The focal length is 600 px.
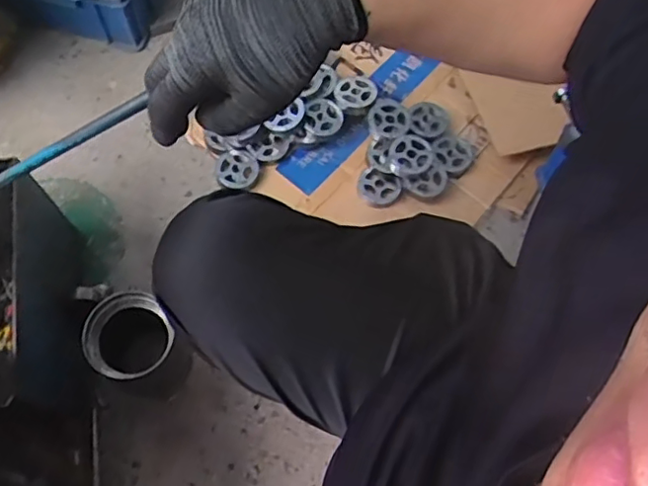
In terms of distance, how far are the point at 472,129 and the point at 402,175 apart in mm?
200

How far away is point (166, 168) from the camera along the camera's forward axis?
3.535 ft

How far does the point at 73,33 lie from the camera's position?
1.19 m

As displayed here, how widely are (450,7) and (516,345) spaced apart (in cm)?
21.9

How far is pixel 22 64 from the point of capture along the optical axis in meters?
1.20

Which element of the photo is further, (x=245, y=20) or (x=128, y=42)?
(x=128, y=42)

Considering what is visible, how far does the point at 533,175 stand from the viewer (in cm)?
113.1

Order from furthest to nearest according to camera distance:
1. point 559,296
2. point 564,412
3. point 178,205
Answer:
point 178,205 > point 559,296 > point 564,412

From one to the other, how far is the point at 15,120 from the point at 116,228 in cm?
33.7

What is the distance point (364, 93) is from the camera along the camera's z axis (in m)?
1.11

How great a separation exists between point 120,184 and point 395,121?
0.52m

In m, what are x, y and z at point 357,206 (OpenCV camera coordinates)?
(0.061, -0.066, 1.100)

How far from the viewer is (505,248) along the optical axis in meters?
1.11

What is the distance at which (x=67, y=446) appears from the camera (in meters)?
0.87

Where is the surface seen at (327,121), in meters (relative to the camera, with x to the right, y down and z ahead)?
(0.006, -0.224, 1.102)

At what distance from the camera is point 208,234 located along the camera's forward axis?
48.8 centimetres

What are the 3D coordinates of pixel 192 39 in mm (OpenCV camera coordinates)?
(-83, -128, 374)

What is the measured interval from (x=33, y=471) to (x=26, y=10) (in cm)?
87.6

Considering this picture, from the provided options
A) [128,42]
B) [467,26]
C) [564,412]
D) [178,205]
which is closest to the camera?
[564,412]

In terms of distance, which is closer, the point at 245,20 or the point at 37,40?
the point at 245,20

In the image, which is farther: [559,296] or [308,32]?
[308,32]

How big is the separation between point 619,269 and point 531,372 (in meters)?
0.07

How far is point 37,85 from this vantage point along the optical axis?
1.19 meters
